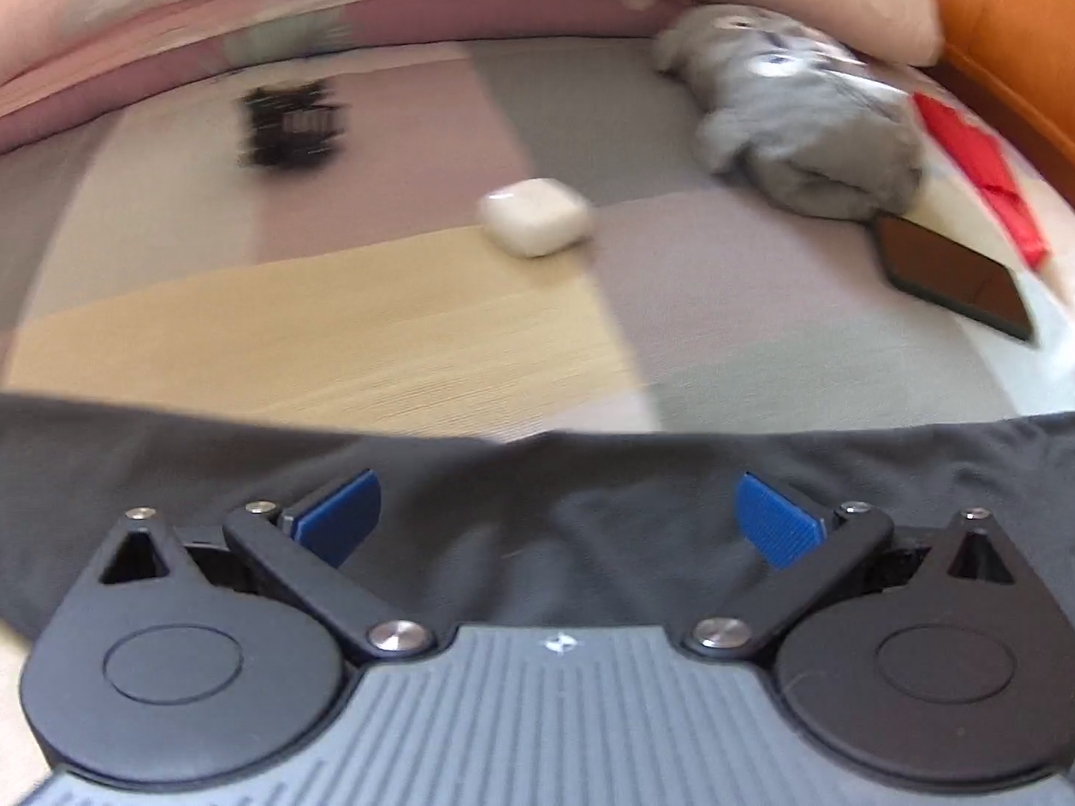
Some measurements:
Guess how far the phone is from the lens.
A. 0.164 meters B. 0.317 meters
-> B. 0.317 meters
is the white earbud case thinner than 0.024 meters across
A. No B. Yes
-> A. No
Which is at a greater distance from the camera, the patchwork bedsheet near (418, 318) or the rolled grey cloth?
A. the rolled grey cloth B. the patchwork bedsheet
-> A. the rolled grey cloth
